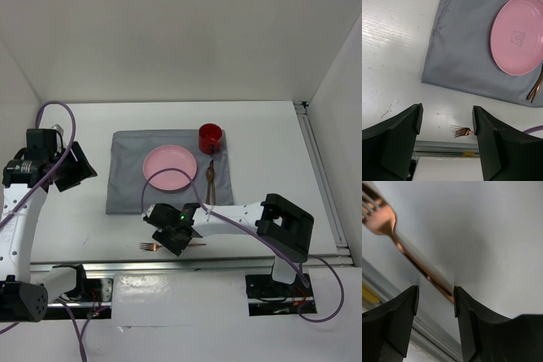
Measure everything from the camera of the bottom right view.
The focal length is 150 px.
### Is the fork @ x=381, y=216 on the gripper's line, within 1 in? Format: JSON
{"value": false}

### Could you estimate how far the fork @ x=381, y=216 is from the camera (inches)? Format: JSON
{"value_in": 4.5}

